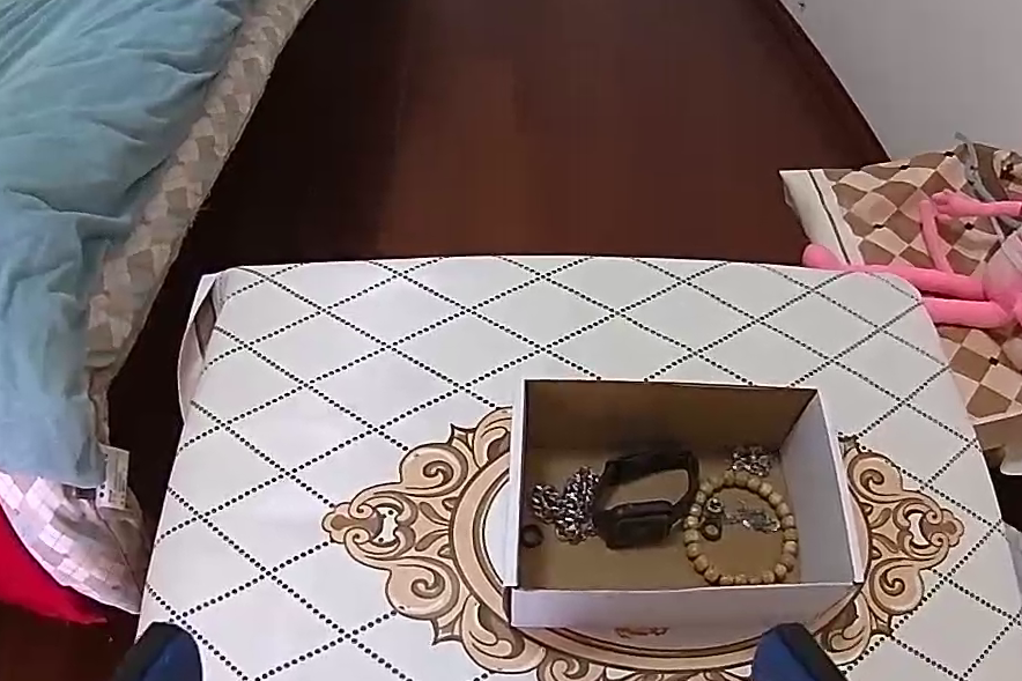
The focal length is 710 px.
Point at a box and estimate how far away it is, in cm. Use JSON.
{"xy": [604, 430], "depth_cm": 41.9}
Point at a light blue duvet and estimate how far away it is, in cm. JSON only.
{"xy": [26, 34], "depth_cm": 61.0}
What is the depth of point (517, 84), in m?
1.449
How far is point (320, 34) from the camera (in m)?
1.636
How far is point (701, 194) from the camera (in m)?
1.234
